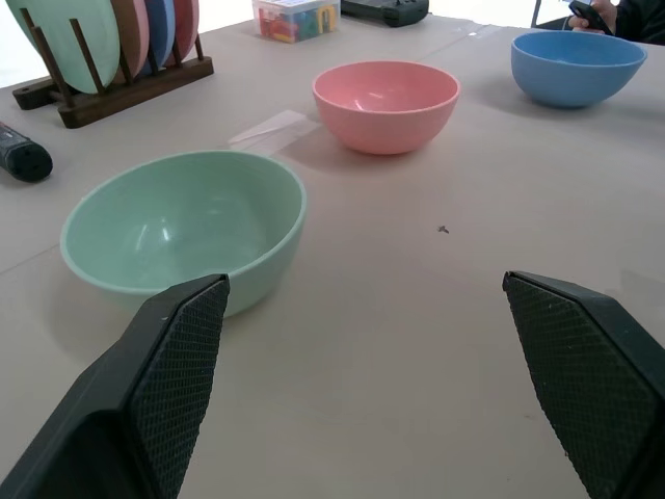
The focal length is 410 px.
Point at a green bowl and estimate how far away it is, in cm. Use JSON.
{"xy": [182, 228], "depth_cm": 28.4}
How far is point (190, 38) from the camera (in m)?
0.519
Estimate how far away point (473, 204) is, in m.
0.315
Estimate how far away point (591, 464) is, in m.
0.071
